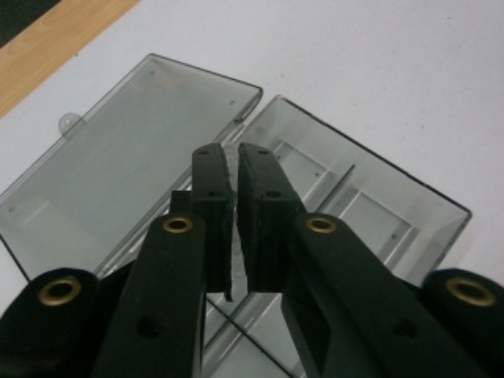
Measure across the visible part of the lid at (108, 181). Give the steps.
Actual size ≈ 20.7 cm
Edges: (22, 270), (214, 74)
Size in pixels = √((214 - 22)² + (270 - 74)²) = 274 px
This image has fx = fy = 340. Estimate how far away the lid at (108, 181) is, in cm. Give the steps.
Distance = focal length · actual size / size in pixels = 340 · 20.7 / 274 = 25.7 cm
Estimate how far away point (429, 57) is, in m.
0.26
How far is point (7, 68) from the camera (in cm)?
33.2
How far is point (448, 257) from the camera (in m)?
0.21
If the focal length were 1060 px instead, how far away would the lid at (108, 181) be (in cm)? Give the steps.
Distance = focal length · actual size / size in pixels = 1060 · 20.7 / 274 = 80.1 cm
